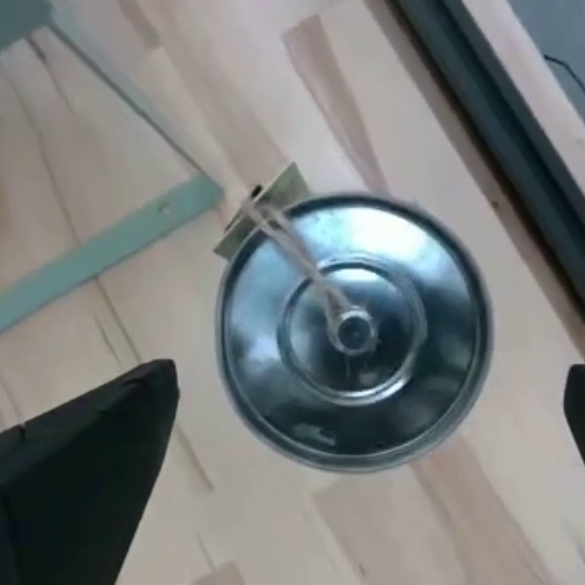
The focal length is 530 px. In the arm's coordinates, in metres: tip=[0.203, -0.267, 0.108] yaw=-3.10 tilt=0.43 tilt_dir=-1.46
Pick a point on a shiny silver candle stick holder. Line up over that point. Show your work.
Shiny silver candle stick holder: at (353, 330)
Going straight down, the gripper lands at: (369, 374)
Gap right in the picture ≈ -0.005 m
Gap up in the picture ≈ 0.011 m
Picture right, in the arm's axes = (cos(yaw), sin(yaw)) = (cos(-3.10), sin(-3.10)) = (-0.999, -0.042)
Picture up, in the arm's axes = (-sin(yaw), cos(yaw)) = (0.042, -0.999)
Move = gap right · picture right + gap up · picture up = -0.005 · (-0.999, -0.042) + 0.011 · (0.042, -0.999) = (0.005, -0.011) m
Target = tip + move = (0.203, -0.267) + (0.005, -0.011) = (0.208, -0.278) m
Distance to move = √(0.005² + (-0.011)²) = 0.012 m
Lined up before the move (within 0.02 m)? 0.012 < 0.02, so yes
